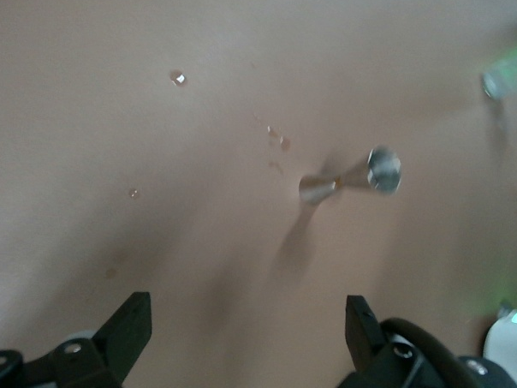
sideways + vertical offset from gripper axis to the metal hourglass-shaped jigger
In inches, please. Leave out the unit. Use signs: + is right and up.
4.6, 2.4

